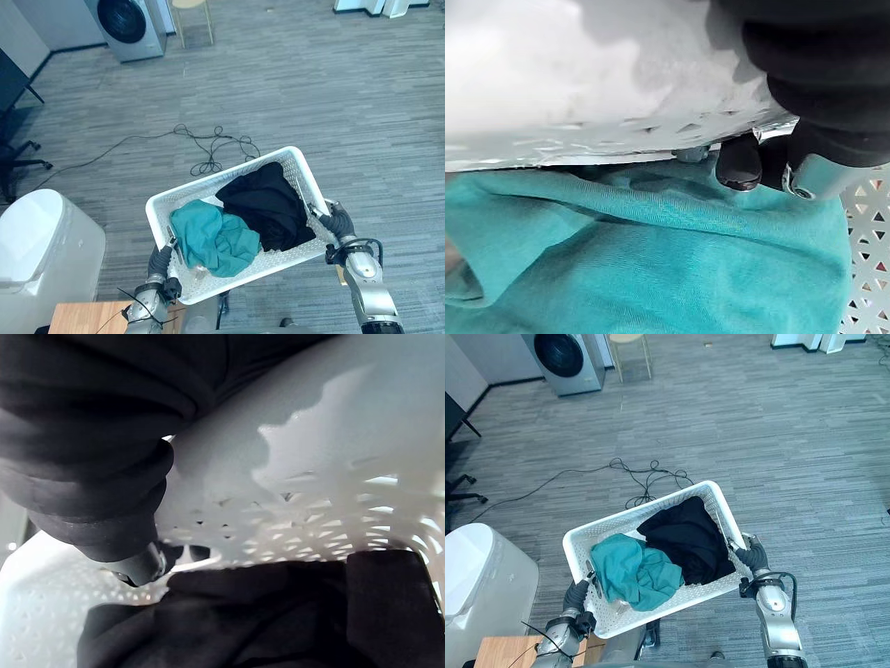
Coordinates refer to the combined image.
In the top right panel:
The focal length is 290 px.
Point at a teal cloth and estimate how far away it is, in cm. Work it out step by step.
Location: (615, 282)
Edge pixels: (465, 261), (850, 261)
Apparent span = 850 - 465 = 385 px
Physical span ≈ 14.5 cm
Distance = focal length * physical span / apparent span = 290 * 14.5 / 385 = 10.9 cm
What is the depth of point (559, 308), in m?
0.101
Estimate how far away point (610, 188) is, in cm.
10.7
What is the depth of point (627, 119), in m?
0.064
